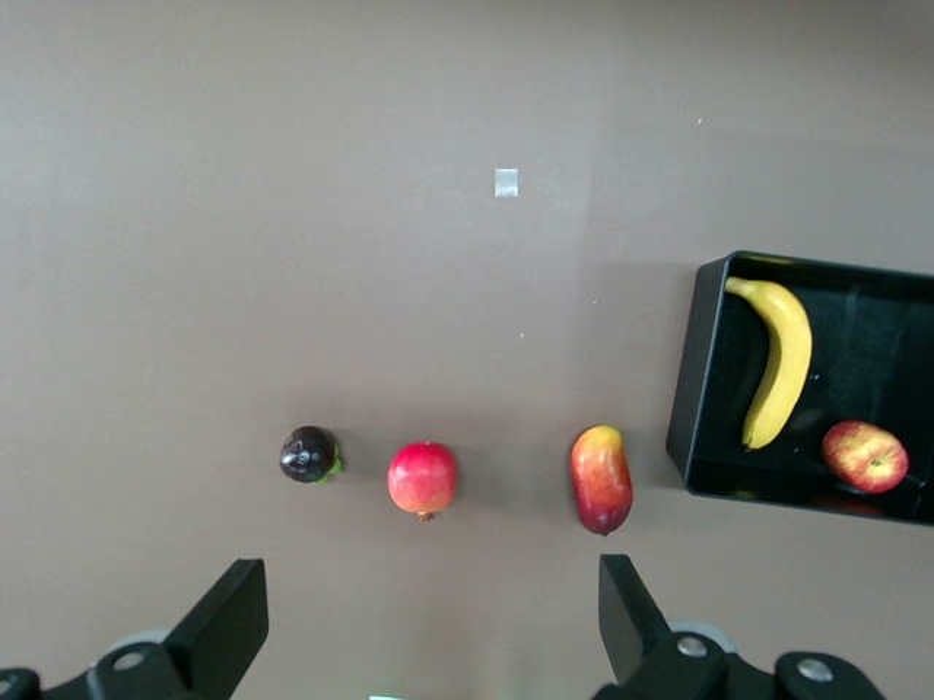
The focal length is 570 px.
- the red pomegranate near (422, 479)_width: 7.6 cm
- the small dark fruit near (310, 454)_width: 6.7 cm
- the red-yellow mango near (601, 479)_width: 6.3 cm
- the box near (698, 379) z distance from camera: 55.9 cm
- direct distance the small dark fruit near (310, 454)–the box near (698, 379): 41.2 cm
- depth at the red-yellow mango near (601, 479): 60.0 cm
